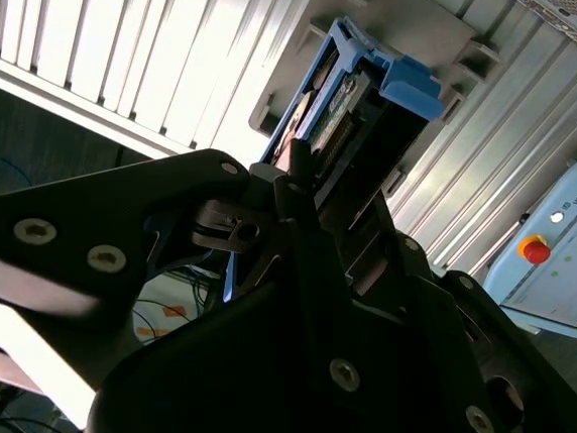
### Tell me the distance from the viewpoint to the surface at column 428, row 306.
3.7 inches.

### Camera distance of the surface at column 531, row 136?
About 18.7 inches.

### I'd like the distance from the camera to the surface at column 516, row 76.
That's 17.3 inches.

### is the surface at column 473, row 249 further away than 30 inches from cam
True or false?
false

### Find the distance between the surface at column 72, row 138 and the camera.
It's 55.5 inches away.

